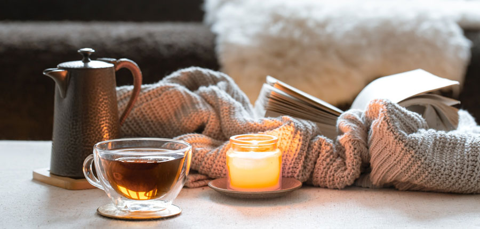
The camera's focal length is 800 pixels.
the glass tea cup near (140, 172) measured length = 123 millimeters
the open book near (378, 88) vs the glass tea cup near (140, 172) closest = the glass tea cup
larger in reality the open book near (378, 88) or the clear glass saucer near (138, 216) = the open book
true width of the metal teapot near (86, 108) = 165 millimeters
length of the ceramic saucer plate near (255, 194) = 115 millimeters
